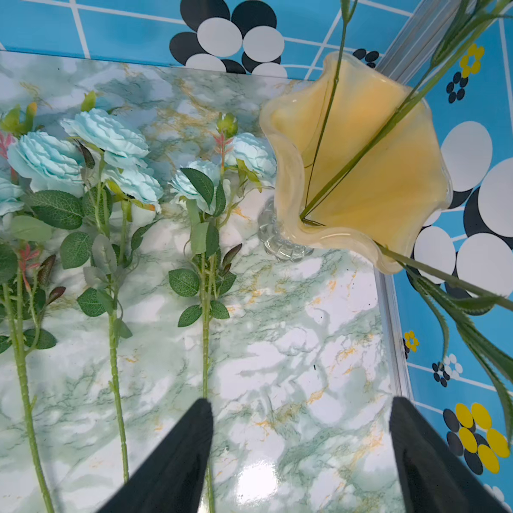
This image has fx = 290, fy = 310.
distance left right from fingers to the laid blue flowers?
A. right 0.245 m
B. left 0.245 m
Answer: B. left 0.245 m
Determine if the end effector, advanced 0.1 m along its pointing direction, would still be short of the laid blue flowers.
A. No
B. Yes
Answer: B. Yes
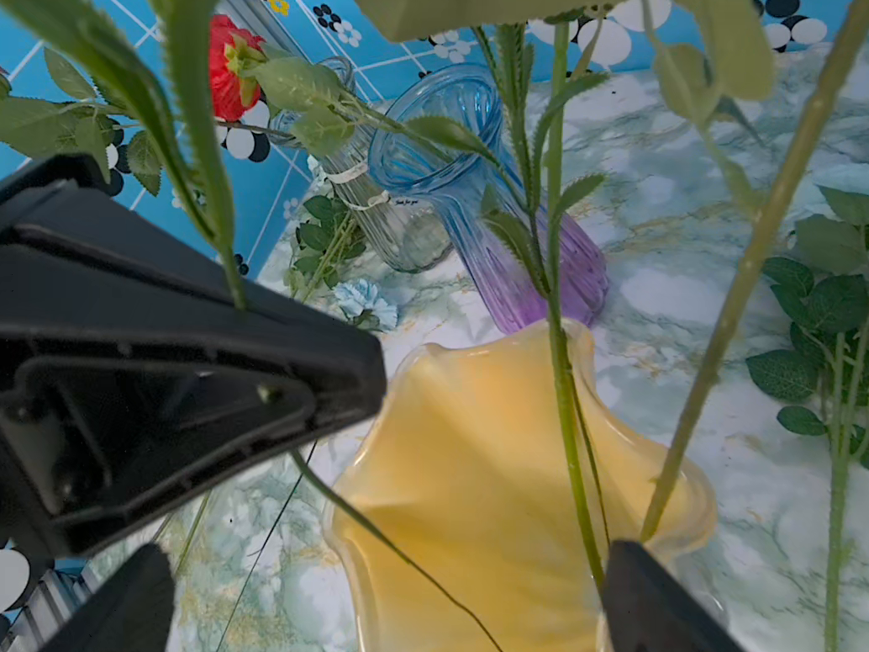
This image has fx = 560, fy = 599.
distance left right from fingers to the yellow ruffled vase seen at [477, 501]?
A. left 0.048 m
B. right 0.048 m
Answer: B. right 0.048 m
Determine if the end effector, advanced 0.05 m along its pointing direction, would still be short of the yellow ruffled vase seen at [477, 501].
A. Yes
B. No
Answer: A. Yes
